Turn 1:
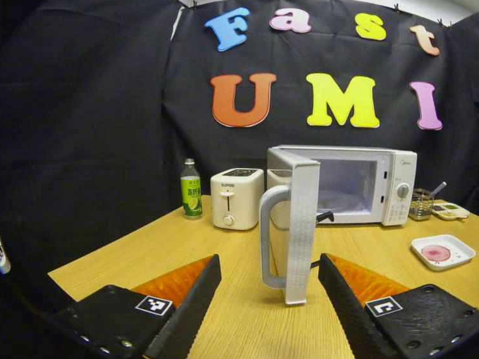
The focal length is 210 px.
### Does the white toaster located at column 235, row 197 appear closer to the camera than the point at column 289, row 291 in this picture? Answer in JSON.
{"answer": false}

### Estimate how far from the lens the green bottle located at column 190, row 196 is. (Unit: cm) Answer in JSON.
{"answer_cm": 59.2}

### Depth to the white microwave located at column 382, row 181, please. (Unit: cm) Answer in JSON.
{"answer_cm": 43.2}

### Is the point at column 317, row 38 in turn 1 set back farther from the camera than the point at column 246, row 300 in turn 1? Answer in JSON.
{"answer": true}

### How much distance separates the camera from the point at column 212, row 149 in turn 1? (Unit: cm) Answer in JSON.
{"answer_cm": 89.8}

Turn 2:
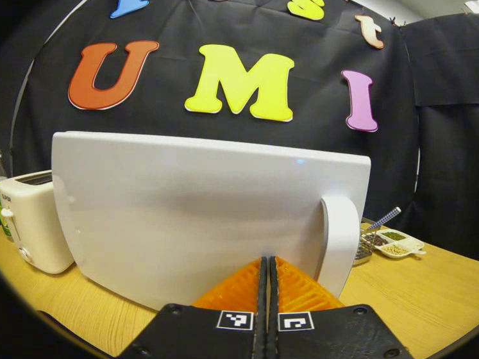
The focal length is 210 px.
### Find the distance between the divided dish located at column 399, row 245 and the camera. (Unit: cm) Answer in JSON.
{"answer_cm": 35.5}

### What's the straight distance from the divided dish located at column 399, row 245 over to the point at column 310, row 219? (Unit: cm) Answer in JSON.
{"answer_cm": 40.6}

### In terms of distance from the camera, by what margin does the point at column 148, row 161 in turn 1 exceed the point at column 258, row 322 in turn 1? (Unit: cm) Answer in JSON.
{"answer_cm": 65.6}

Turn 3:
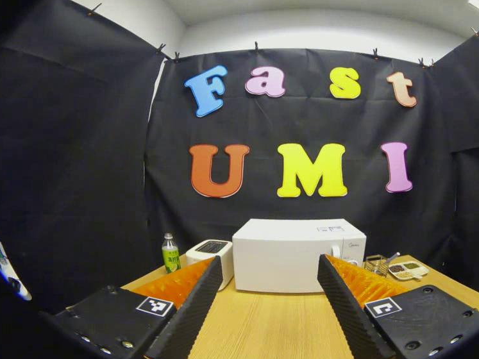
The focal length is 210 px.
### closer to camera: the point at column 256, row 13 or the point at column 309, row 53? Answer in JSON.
{"answer": "point at column 309, row 53"}

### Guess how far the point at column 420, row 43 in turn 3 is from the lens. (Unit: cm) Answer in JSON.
{"answer_cm": 73.7}

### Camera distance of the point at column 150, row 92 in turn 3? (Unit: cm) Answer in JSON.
{"answer_cm": 100.7}

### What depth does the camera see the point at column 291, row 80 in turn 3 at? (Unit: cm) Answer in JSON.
{"answer_cm": 95.5}

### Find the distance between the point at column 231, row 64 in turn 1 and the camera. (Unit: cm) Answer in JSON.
{"answer_cm": 83.0}

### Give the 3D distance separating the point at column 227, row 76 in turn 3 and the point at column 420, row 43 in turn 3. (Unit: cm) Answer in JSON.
{"answer_cm": 156.2}

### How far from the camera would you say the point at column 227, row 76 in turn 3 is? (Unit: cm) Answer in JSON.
{"answer_cm": 103.4}

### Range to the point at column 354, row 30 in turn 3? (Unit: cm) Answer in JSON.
{"answer_cm": 88.9}

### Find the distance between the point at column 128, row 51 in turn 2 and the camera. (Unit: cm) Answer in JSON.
{"answer_cm": 47.3}

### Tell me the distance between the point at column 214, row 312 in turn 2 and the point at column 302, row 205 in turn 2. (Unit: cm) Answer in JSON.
{"answer_cm": 10.4}

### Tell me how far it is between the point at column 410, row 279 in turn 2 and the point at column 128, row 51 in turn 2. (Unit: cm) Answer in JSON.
{"answer_cm": 98.6}

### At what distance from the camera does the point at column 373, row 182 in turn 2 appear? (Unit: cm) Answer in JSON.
{"answer_cm": 65.8}

